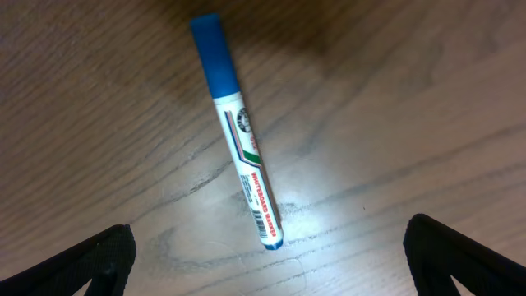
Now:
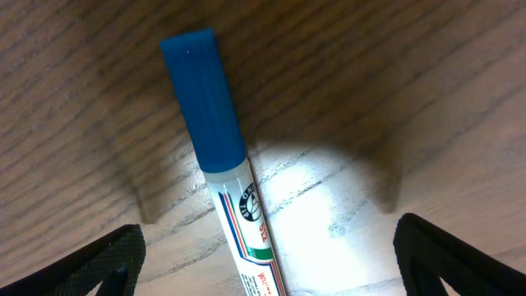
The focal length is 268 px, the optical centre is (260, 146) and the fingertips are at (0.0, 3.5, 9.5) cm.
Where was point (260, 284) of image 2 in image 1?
[253, 181]
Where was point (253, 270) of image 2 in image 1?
[248, 170]
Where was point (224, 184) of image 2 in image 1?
[227, 105]
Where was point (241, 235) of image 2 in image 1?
[239, 143]
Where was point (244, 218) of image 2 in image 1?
[240, 129]
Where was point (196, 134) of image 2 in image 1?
[209, 73]
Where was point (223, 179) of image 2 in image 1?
[225, 101]
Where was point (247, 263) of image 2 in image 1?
[244, 164]
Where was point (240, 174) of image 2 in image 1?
[236, 99]
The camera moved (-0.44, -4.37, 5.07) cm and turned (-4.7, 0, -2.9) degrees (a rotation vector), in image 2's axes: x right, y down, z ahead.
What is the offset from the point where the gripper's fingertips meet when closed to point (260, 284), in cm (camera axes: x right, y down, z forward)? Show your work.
Match in image 1: (253, 181)
Lens distortion: small
Without the rotation = (253, 181) rotated by (4.7, 0, 2.9) degrees = (252, 158)
Shift in y = 158 - 284 = -126 px
Pixels from centre = 158 - 146 = 12 px
Depth = (focal length * move down - pixels from centre * move ahead) / shift = (268 * (-4.37) - 12 * 5.07) / (-126) = (-1171.16 - 60.84) / (-126) = -1232 / (-126) = 9.8 cm
Right of the camera = (x - centre x) * depth / focal length = (260 - 260) * 9.8 / 268 = 0.0 cm
Down from the camera = (y - centre y) * depth / focal length = (284 - 146) * 9.8 / 268 = 5.0 cm
Offset = (right, down, depth) - fingertips = (0.0, 5.0, 9.8) - (0.0, 3.5, 9.5) = (0.0, 1.5, 0.3) cm
Is that point where the fingertips would close? maybe
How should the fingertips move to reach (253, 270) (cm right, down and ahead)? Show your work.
Match in image 1: (248, 170)
Lens distortion: small
Without the rotation = (248, 170) rotated by (4.7, 0, 2.9) degrees = (247, 147)
Shift in y = 147 - 270 = -123 px
Pixels from centre = 147 - 146 = 1 px
Depth = (focal length * move down - pixels from centre * move ahead) / shift = (268 * (-4.37) - 1 * 5.07) / (-123) = (-1171.16 - 5.07) / (-123) = -1176.23 / (-123) = 9.6 cm
Right of the camera = (x - centre x) * depth / focal length = (253 - 260) * 9.6 / 268 = -0.3 cm
Down from the camera = (y - centre y) * depth / focal length = (270 - 146) * 9.6 / 268 = 4.4 cm
Offset = (right, down, depth) - fingertips = (-0.3, 4.4, 9.6) - (0.0, 3.5, 9.5) = (-0.3, 0.9, 0.1) cm
Is that point where the fingertips would close? yes
